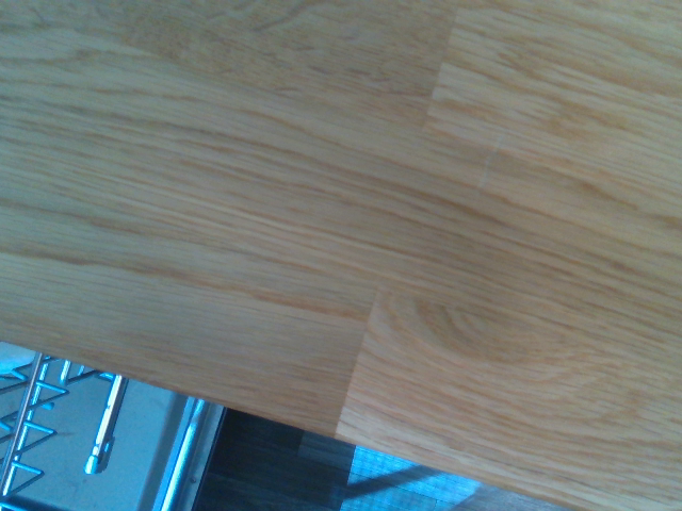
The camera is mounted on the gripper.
how far is it the surface at 424,443 to the surface at 88,348
Roughly is fine. Say it as you would aloud.
=> ten centimetres
How much distance separates the camera from the surface at 88,348? Roughly is fine. Say it as you would aloud.
=> eighteen centimetres
Camera-to-surface at 233,389 range? Roughly is fine. Say it as you would aloud.
=> eighteen centimetres
Depth estimate for the surface at 93,291, please. Roughly is fine. Say it as you would aloud.
=> eighteen centimetres
What depth does the camera see the surface at 575,280 at? Roughly is fine. Say it as you would aloud.
=> eighteen centimetres
What is the depth value of the surface at 567,127? Roughly is fine. Say it as you would aloud.
=> eighteen centimetres
I'd like the distance from the camera to the surface at 424,443. Roughly is fine. Say it as you would aloud.
=> eighteen centimetres
